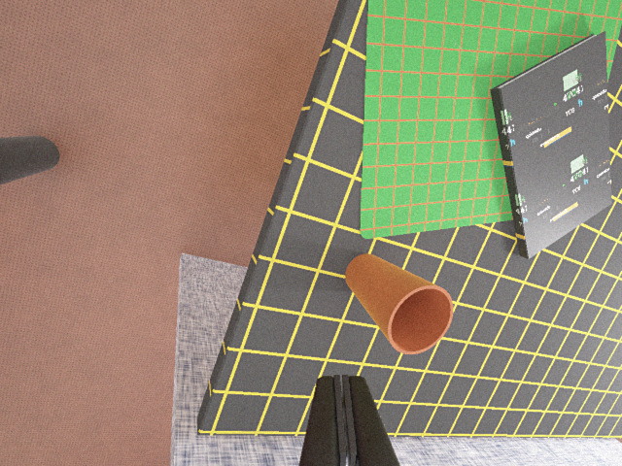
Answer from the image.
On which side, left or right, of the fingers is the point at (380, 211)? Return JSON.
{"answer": "right"}
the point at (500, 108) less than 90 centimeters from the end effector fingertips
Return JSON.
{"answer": true}
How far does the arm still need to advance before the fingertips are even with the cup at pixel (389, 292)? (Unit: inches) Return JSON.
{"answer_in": 5.7}
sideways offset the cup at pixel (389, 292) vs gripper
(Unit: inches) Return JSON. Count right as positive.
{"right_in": 2.3}
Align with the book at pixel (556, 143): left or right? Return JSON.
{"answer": "right"}
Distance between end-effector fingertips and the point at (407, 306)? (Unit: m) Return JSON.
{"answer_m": 0.232}
